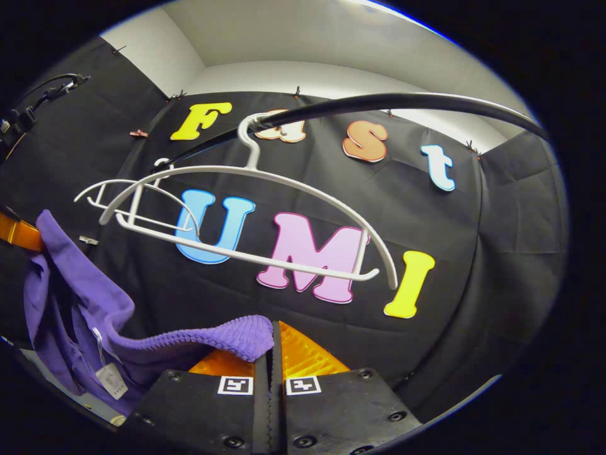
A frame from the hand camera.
The z-distance from the camera to the surface at (221,100) is 82.7 cm.
The scene depth at the surface at (422,259) is 70.4 cm.
The segment joining the surface at (332,289) and the surface at (130,138) has a length of 130.7 cm.
Looking through the camera, the surface at (226,228) is about 71.7 cm away.
The range from the camera to the surface at (136,113) is 70.2 cm.
The photo places the surface at (103,271) at a depth of 63.8 cm.
From where the picture was taken, the surface at (130,138) is about 70.4 cm away.
In this image, the depth of the surface at (332,289) is roughly 67.9 cm.
